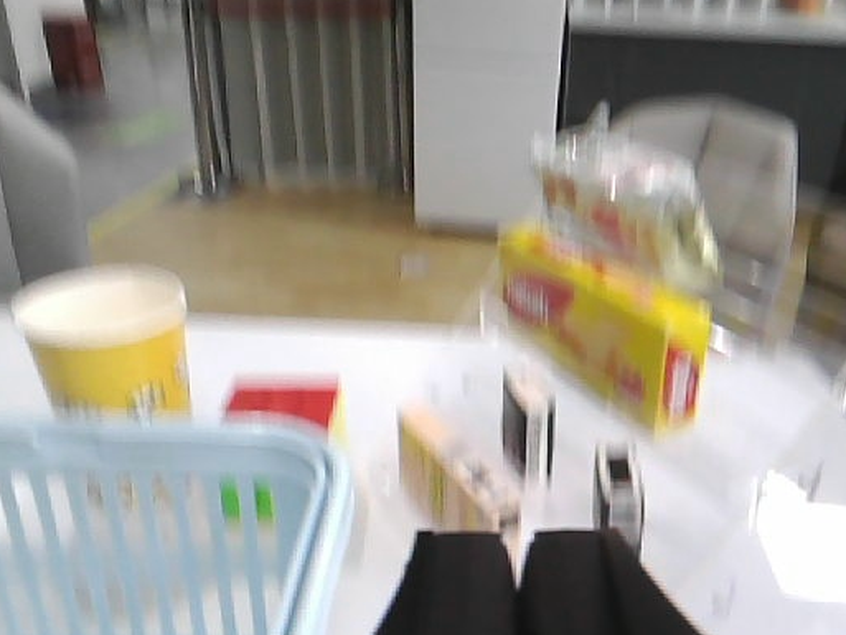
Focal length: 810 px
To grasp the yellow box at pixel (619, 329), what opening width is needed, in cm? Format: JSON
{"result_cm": 8.2}
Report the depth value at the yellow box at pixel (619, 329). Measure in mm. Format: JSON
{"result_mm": 535}
